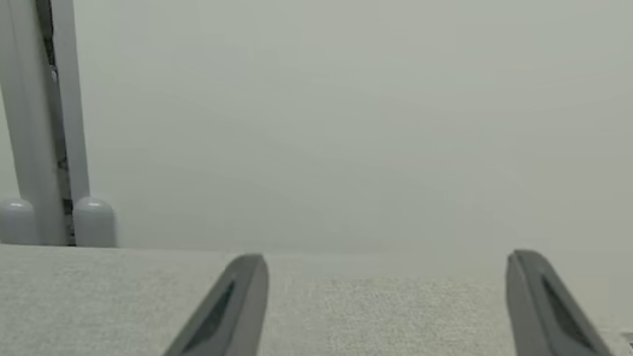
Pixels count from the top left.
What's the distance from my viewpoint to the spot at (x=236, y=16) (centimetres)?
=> 57.3 cm
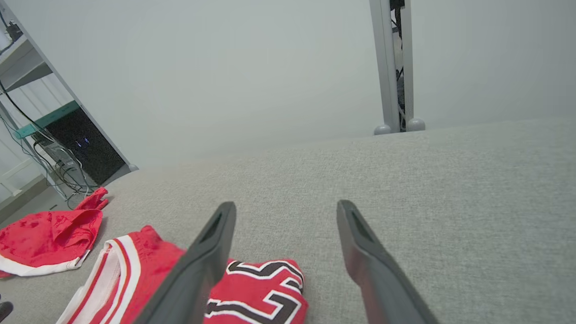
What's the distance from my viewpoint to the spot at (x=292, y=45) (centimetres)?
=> 57.9 cm
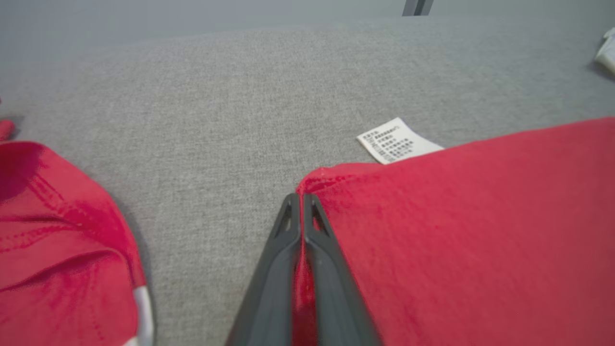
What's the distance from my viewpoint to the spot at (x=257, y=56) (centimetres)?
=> 16.7 cm
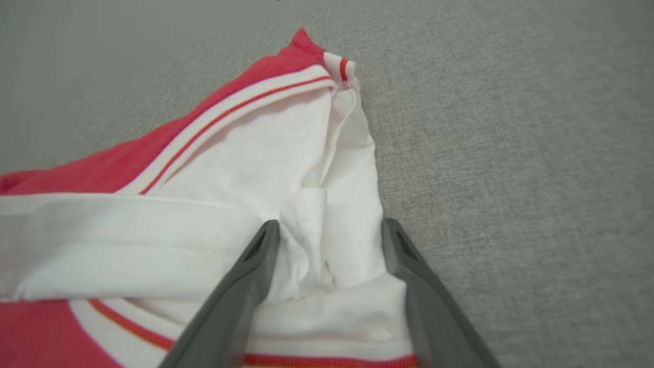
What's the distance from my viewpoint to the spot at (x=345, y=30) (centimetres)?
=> 17.4 cm
